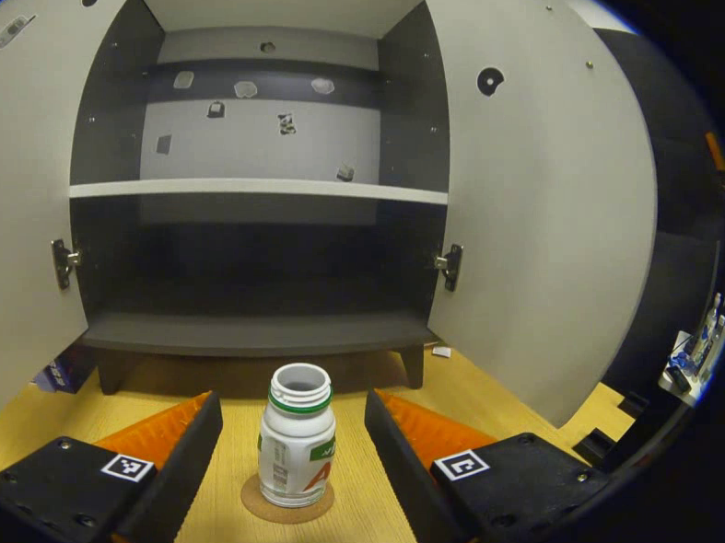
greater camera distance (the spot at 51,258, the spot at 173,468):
the spot at 51,258
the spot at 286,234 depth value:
21.7 in
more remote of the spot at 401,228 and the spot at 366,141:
the spot at 366,141
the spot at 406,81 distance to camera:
16.6 in
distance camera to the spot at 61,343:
6.9 in
